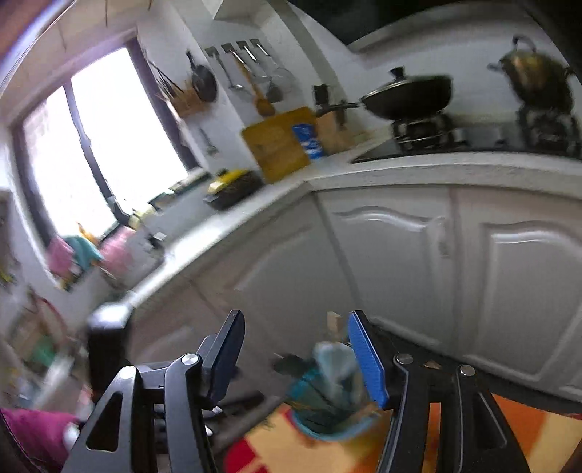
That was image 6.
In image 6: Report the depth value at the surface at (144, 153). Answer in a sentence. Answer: The depth is 95.0 cm.
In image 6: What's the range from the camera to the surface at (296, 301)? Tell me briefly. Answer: About 76.3 cm from the camera.
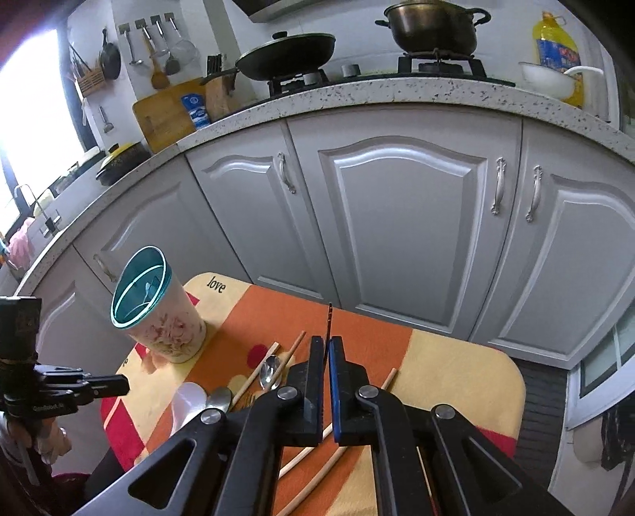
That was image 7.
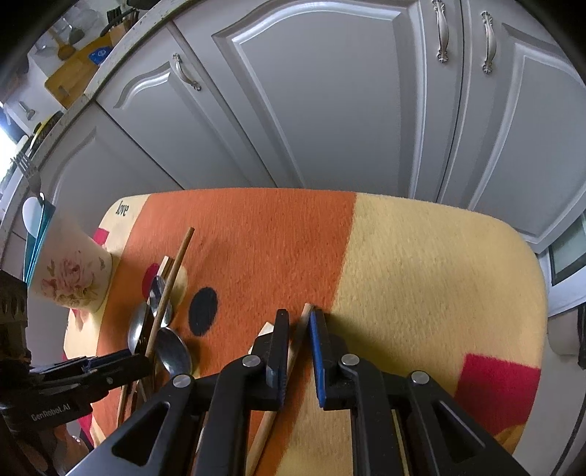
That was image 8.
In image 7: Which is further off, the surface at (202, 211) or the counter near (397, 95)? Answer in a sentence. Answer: The surface at (202, 211) is the more distant one.
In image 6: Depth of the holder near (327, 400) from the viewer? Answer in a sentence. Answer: I'd say 27.2 cm.
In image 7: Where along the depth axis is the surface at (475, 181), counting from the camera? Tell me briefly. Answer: 33.4 cm.
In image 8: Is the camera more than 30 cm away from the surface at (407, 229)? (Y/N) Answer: N
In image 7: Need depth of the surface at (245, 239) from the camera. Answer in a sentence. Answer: It's 84.8 cm away.
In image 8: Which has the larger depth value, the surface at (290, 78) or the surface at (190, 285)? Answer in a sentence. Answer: The surface at (290, 78), it's more distant.
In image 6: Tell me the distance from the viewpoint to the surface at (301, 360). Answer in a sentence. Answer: Its depth is about 26.1 cm.
